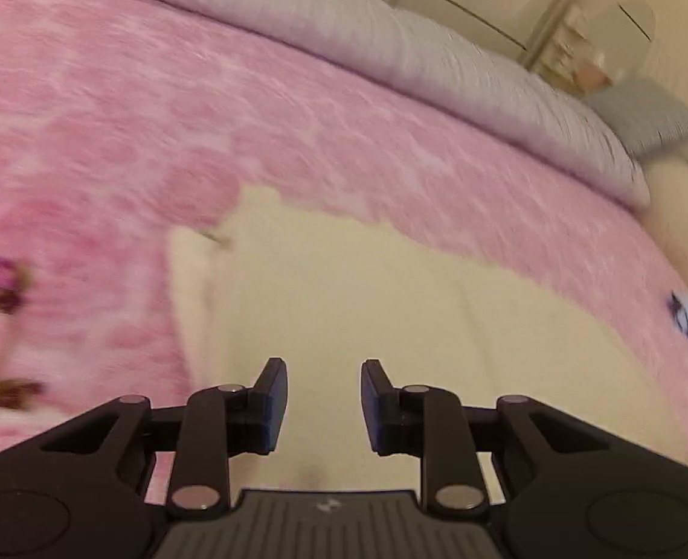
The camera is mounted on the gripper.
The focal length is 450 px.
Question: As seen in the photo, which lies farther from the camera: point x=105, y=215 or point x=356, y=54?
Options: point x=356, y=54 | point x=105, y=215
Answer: point x=356, y=54

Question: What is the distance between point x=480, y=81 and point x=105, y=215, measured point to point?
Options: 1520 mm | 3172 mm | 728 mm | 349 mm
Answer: 728 mm

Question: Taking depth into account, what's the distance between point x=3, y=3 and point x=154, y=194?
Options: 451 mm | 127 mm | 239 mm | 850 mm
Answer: 451 mm

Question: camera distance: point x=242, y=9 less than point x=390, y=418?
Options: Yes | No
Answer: No

